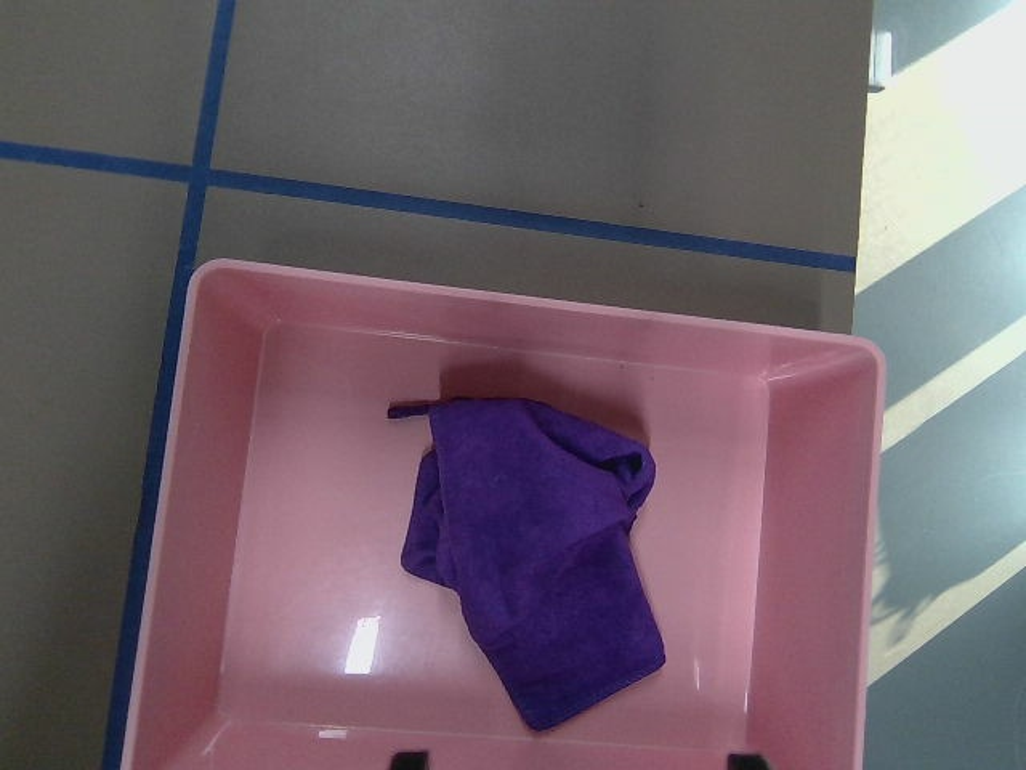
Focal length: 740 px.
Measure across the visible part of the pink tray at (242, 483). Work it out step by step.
Actual size ≈ 32.6 cm
Edges: (158, 514), (869, 553)
Size in the image = sqrt((869 - 158)^2 + (553 - 514)^2) = 712 px
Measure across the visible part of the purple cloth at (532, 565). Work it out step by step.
Actual size ≈ 18.9 cm
Edges: (518, 398), (546, 730)
Size in the image = sqrt((546 - 518)^2 + (730 - 398)^2) = 333 px
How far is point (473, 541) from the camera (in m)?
0.378
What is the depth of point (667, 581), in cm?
43.6
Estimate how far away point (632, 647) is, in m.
0.417
